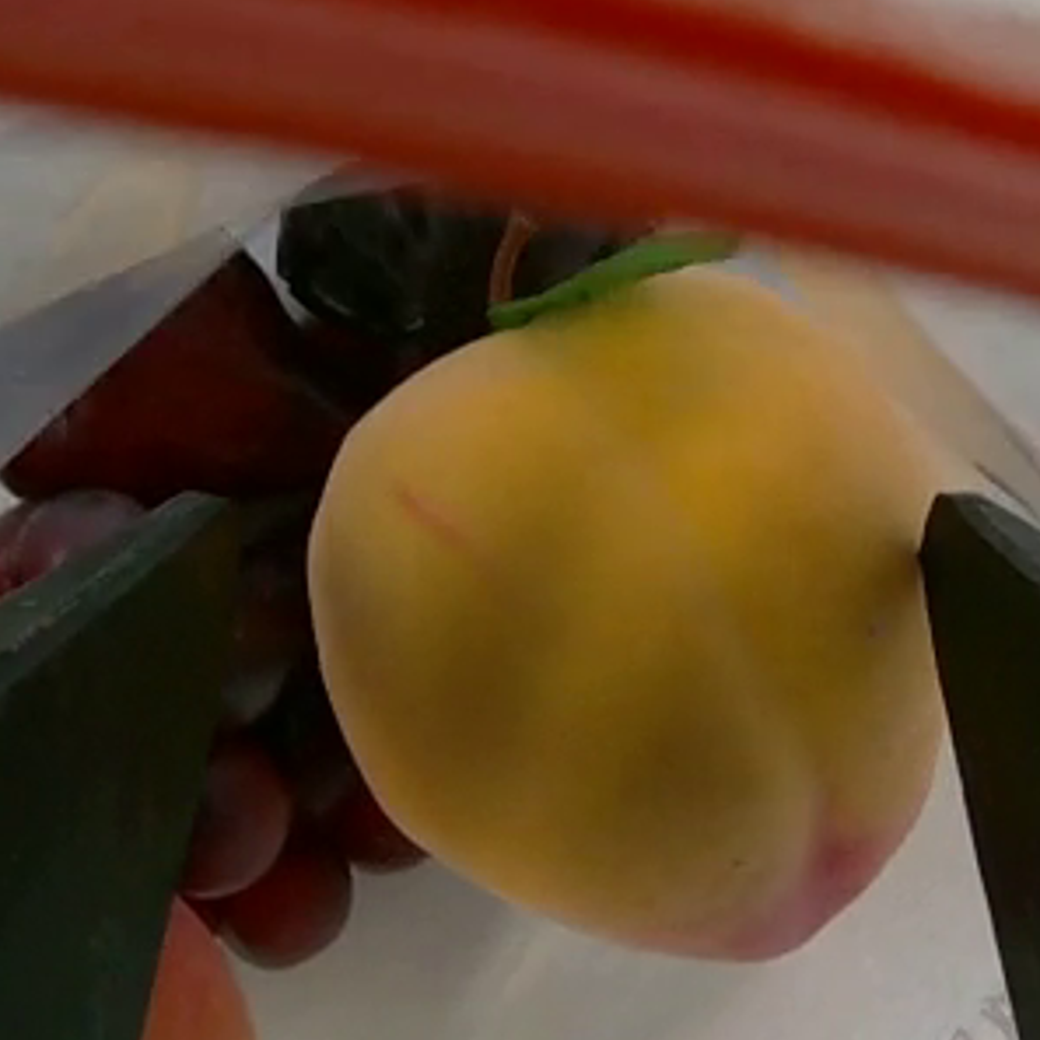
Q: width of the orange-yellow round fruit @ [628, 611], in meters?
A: 0.066 m.
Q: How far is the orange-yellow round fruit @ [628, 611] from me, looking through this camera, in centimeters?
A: 13.9 cm.
